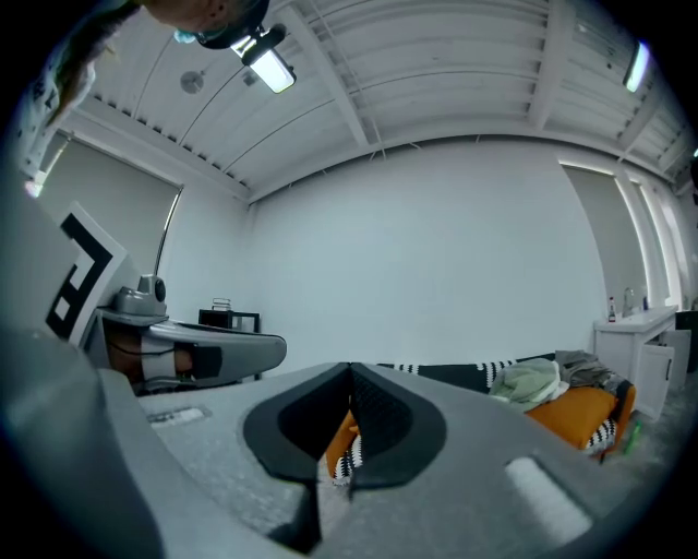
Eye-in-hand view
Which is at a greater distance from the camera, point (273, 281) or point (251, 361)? Point (273, 281).
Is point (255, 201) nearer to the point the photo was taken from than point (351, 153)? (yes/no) No.
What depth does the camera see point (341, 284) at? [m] 1.4 meters.
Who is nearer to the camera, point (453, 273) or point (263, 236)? Point (453, 273).
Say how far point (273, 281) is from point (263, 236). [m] 0.7 meters.
